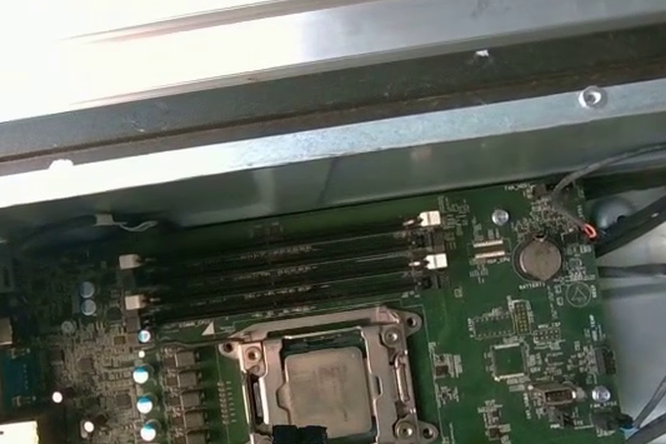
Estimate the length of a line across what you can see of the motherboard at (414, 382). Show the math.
Real span: about 27.9 cm
Opposite edges: (59, 419), (614, 362)
Span in pixels = sqrt((614 - 59)^2 + (419 - 362)^2) = 558 px
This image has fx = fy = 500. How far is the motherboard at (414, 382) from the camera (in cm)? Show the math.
Depth = focal length * real span / span in pixels = 500 * 27.9 / 558 = 25.0 cm
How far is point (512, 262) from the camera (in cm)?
24.9
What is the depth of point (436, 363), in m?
0.25
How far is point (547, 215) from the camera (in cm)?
25.0
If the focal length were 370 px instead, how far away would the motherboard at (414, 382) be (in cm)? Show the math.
Depth = focal length * real span / span in pixels = 370 * 27.9 / 558 = 18.5 cm
